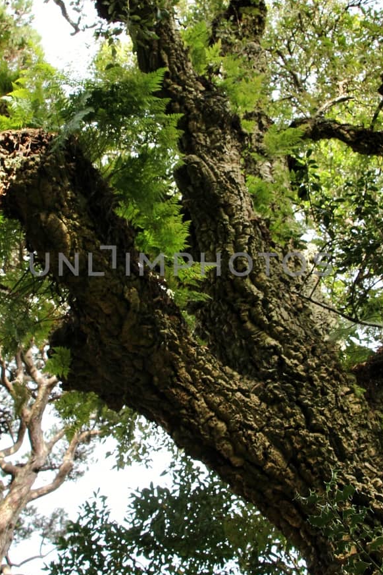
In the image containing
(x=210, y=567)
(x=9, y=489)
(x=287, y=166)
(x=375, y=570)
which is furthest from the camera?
(x=9, y=489)

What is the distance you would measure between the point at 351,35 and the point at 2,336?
585 cm

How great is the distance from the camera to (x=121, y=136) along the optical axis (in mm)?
3599

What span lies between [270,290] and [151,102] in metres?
1.28

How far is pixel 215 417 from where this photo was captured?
3.49m

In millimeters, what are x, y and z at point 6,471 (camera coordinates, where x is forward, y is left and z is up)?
(11972, 3041, -3028)

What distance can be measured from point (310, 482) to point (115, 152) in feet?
6.28

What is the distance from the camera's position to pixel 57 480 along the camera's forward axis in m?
12.5

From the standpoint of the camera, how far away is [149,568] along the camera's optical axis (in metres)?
4.62

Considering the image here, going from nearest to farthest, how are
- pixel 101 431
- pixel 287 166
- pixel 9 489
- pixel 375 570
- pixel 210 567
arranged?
pixel 375 570
pixel 210 567
pixel 287 166
pixel 101 431
pixel 9 489

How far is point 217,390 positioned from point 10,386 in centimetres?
836

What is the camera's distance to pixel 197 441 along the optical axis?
11.6ft

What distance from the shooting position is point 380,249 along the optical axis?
4262mm

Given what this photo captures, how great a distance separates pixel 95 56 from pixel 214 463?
2.82 meters

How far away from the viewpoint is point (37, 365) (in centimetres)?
1314

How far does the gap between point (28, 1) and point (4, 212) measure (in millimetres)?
8208

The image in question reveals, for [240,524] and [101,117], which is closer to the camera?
[101,117]

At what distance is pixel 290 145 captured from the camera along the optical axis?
195 inches

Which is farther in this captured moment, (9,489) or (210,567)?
(9,489)

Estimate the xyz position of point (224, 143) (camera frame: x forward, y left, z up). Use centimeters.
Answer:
(466, -21, 93)

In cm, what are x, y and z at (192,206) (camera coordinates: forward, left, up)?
(441, -1, 50)

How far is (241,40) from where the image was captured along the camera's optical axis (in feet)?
19.2

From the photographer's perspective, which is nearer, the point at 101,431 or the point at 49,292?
the point at 49,292
